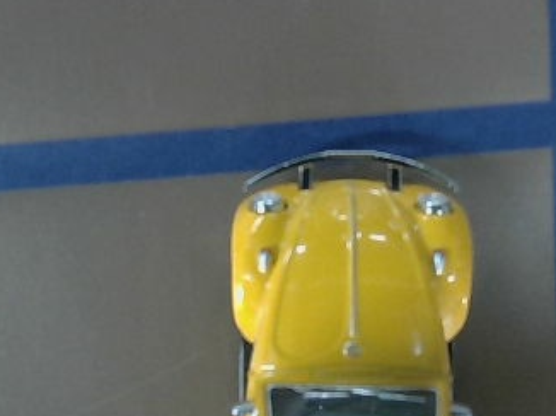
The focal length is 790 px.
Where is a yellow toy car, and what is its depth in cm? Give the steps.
Pixel: (352, 242)
Opposite edges: (237, 405), (452, 405)
Apparent size = 452 - 237 = 215 px
Physical size ≈ 3.9 cm
Depth = focal length × physical size / apparent size = 790 × 3.9 / 215 = 14.3 cm
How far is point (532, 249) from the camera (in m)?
0.177
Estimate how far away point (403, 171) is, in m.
0.174
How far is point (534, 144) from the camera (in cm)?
17.4
